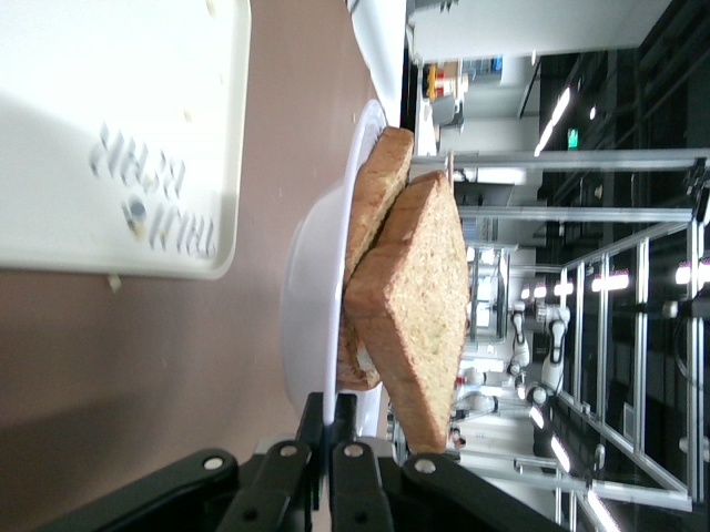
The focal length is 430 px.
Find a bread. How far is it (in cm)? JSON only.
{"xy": [407, 288], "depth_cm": 19.0}
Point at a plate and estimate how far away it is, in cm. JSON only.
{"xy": [312, 294], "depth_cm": 16.0}
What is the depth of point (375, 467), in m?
0.11
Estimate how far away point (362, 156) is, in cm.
21.7
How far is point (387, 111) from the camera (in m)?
1.17
